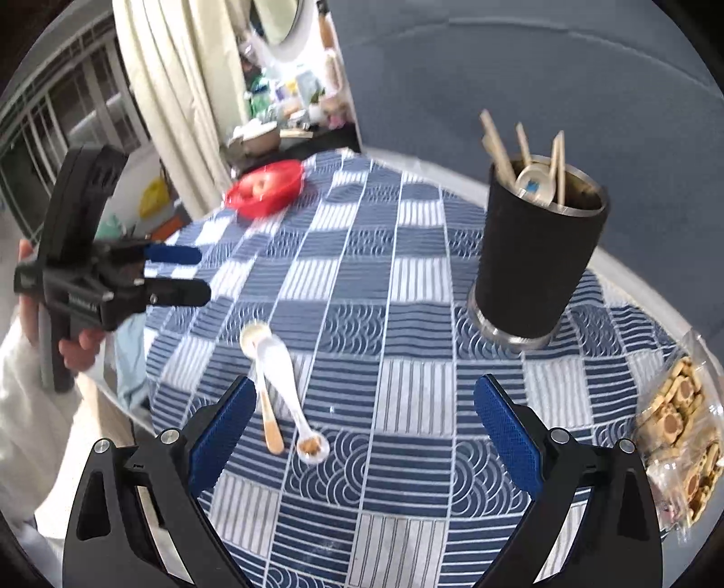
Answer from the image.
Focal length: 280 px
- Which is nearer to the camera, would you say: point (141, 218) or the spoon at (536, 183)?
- the spoon at (536, 183)
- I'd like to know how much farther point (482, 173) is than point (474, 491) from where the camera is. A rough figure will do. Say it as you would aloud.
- twenty-six centimetres
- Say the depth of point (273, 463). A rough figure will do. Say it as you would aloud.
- twenty-two centimetres
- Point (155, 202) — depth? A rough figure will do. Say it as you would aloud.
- one hundred eighty-three centimetres
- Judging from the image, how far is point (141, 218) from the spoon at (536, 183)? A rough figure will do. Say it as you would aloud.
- two hundred seventy-nine centimetres
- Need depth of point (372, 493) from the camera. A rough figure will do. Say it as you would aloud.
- nineteen centimetres
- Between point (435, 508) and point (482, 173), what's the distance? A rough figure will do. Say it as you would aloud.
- fifty-one centimetres
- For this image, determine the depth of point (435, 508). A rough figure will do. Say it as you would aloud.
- seventeen centimetres
